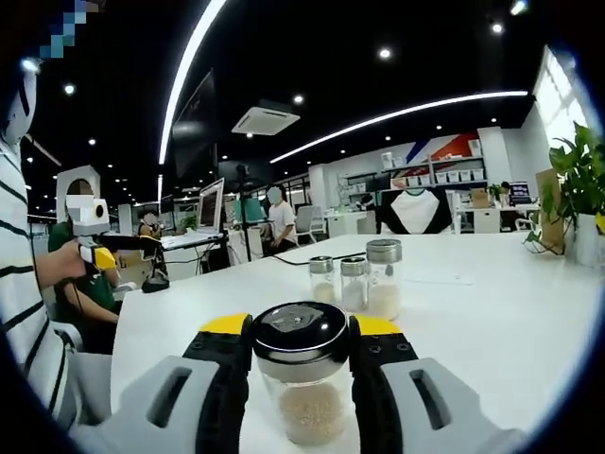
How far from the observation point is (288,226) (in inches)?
102.75

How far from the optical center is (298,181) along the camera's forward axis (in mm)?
5552

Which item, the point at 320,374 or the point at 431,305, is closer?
the point at 320,374

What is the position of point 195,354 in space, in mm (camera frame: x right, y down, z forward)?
(-43, 52, 61)

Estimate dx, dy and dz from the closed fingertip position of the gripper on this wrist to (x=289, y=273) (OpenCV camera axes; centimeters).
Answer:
(-4.3, 8.4, 45.0)

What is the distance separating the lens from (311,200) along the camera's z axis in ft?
18.154

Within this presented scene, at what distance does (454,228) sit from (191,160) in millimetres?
2659

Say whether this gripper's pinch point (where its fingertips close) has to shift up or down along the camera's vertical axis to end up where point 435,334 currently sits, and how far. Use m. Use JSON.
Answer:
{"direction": "down", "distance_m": 0.090}

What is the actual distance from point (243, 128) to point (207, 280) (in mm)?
3217

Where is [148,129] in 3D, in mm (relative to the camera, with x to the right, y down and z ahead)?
(-2737, -1764, 2502)

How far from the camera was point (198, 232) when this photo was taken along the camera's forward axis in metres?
0.972

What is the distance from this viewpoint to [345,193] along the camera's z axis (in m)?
5.387

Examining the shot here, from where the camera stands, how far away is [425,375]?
4.5cm

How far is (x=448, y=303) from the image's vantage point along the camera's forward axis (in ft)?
0.836

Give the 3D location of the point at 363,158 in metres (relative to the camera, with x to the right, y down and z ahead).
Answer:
(1.744, -1.890, 5.109)

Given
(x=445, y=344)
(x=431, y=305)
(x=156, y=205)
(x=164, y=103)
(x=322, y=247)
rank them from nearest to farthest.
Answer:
(x=445, y=344) → (x=431, y=305) → (x=322, y=247) → (x=164, y=103) → (x=156, y=205)

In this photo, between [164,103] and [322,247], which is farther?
[164,103]

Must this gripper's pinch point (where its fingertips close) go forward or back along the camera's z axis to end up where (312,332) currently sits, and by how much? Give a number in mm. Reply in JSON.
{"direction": "back", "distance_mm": 42}

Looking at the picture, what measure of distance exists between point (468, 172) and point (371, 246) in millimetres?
4756

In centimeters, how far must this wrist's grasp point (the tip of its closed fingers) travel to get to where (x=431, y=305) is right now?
26.4

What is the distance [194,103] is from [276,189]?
1.916m

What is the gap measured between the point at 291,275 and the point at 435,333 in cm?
42.1

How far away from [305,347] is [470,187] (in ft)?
16.169

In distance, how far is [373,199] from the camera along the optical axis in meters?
3.853

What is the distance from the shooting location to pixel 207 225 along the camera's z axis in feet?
2.892

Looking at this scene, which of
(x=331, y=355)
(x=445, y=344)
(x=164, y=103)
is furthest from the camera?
(x=164, y=103)
